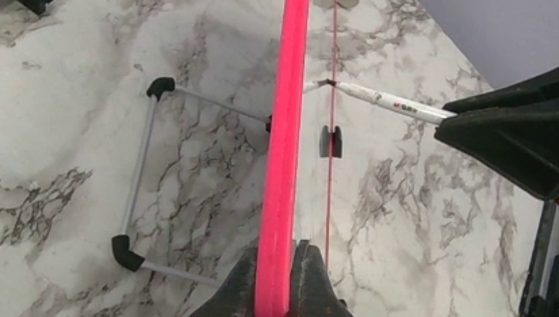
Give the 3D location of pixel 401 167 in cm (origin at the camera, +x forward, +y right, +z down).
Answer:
(58.5, 12.3, 0.9)

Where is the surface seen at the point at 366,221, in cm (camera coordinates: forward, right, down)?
(51.5, 7.7, 5.6)

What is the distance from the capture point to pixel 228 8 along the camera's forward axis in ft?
1.795

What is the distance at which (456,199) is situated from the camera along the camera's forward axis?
0.618m

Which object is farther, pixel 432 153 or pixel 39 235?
pixel 432 153

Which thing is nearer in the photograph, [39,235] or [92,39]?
[39,235]

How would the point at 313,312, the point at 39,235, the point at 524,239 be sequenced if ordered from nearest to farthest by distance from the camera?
the point at 313,312, the point at 39,235, the point at 524,239

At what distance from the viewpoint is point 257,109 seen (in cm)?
50.5

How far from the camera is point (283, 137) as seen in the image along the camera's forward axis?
4.66 inches

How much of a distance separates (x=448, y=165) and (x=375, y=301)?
0.224 m

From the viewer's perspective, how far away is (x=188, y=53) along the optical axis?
48.9 cm

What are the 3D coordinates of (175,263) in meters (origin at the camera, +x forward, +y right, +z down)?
(0.387, -0.068, 0.069)

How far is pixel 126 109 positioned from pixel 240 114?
0.325 ft

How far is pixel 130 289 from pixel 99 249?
0.031 m

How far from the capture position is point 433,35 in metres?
0.768

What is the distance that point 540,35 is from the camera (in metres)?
0.774

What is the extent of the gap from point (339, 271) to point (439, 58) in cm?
38.5

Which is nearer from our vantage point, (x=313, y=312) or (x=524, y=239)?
(x=313, y=312)

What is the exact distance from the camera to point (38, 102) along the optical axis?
0.387m

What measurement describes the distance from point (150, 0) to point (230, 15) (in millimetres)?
80

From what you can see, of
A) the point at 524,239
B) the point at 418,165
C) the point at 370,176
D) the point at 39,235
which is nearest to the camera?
the point at 39,235

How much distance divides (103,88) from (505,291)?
0.437 m

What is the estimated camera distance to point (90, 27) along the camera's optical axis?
0.442 meters
